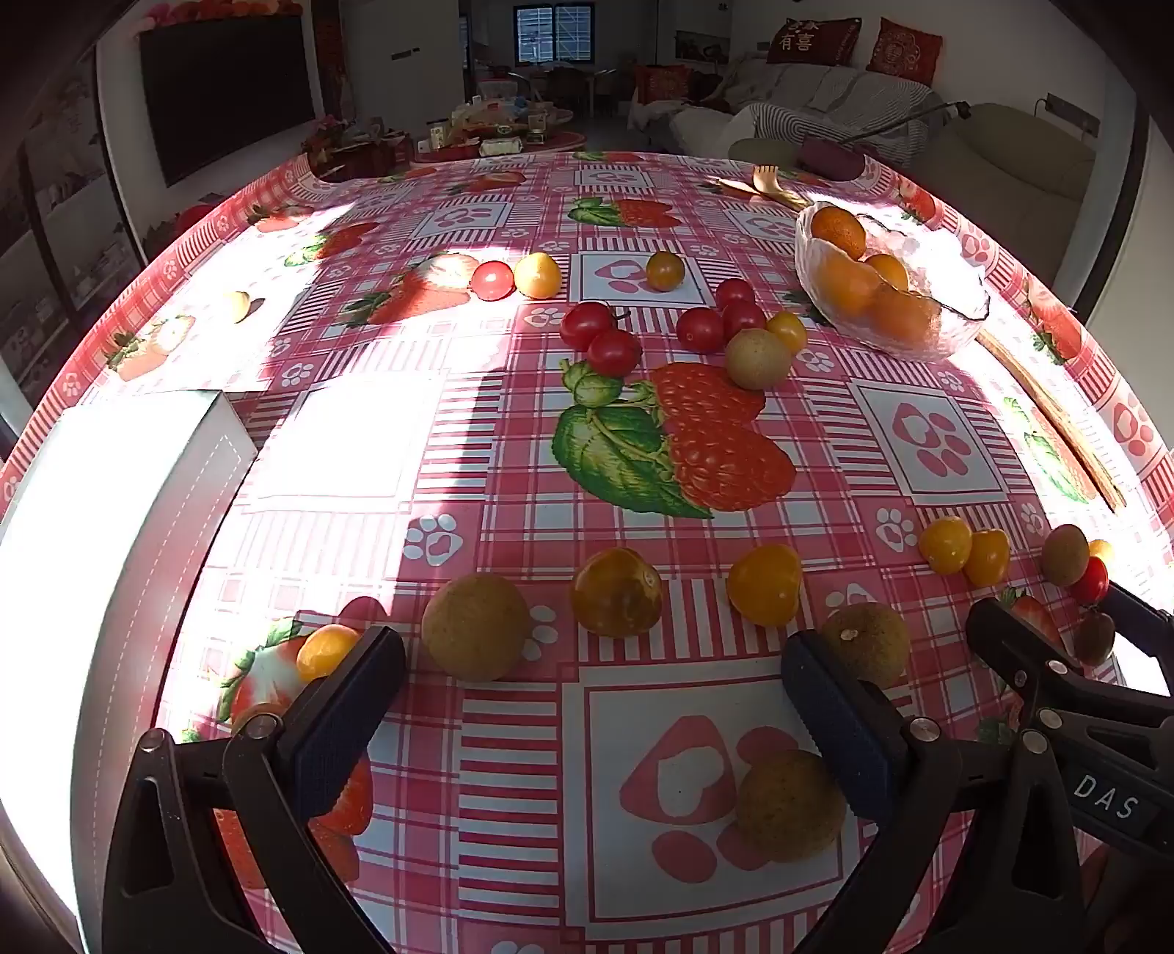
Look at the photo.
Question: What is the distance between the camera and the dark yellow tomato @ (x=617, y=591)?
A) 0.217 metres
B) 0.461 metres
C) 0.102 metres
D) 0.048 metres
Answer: C

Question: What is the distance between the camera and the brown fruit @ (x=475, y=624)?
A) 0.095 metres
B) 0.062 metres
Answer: A

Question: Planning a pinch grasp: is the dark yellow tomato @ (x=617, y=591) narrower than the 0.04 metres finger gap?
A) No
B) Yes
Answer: B

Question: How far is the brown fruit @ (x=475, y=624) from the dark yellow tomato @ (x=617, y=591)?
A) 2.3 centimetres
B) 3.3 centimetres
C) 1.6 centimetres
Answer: B

